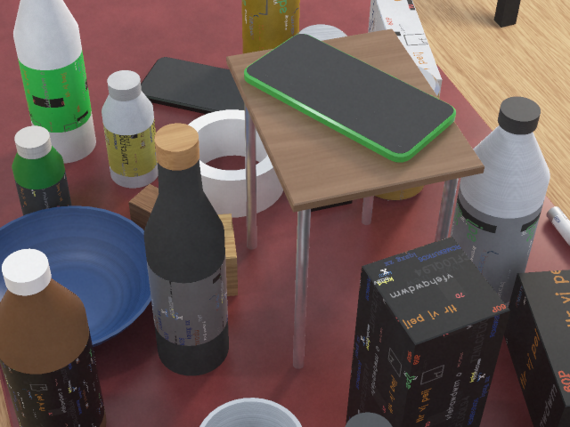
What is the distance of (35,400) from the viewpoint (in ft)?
2.334

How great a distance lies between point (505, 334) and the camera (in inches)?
33.62

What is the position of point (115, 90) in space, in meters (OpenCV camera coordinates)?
(-0.154, -0.112, 0.913)

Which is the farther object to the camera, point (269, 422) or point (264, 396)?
point (264, 396)

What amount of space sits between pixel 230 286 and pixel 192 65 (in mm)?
335

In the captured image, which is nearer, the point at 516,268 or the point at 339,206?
the point at 516,268

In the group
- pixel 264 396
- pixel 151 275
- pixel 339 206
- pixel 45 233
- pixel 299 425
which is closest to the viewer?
pixel 299 425

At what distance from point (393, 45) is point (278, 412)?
1.028ft

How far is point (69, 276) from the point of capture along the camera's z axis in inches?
35.26

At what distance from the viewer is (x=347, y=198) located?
688 millimetres

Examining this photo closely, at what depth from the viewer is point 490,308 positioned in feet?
2.083

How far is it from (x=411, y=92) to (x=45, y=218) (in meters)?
0.358

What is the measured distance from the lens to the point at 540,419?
0.776 metres

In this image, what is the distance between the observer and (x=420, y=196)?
38.67 inches

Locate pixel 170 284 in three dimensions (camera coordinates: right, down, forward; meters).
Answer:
(-0.085, 0.053, 0.747)

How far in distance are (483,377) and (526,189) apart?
168mm

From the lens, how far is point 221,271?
76.2 centimetres
